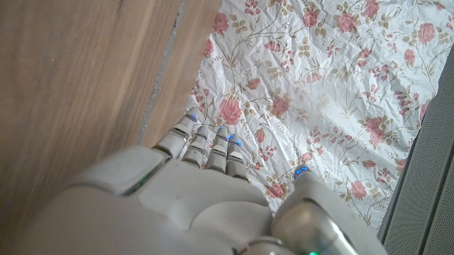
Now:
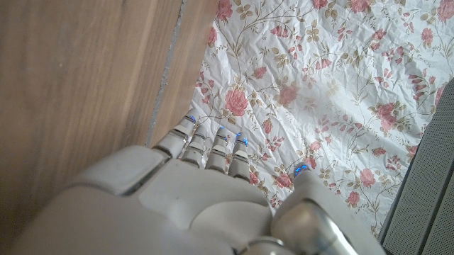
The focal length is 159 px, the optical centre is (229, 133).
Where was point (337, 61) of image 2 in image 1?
[327, 75]
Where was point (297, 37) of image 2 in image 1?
[289, 52]
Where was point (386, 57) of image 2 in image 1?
[372, 73]
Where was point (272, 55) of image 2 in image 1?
[265, 68]
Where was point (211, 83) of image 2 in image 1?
[206, 91]
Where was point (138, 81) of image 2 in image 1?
[130, 83]
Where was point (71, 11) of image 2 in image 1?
[66, 11]
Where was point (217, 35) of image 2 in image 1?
[213, 47]
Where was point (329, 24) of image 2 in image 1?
[319, 41]
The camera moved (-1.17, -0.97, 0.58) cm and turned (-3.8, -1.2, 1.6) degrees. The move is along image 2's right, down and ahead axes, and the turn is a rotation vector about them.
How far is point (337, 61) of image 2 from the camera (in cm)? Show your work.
Same point in image 1: (327, 75)
Lens distortion: small, but non-square pixels can throw off triangulation
Estimated depth ≈ 51.7 cm
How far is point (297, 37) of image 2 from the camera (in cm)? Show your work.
Same point in image 1: (289, 52)
Lens distortion: small, but non-square pixels can throw off triangulation
Estimated depth ≈ 49.7 cm
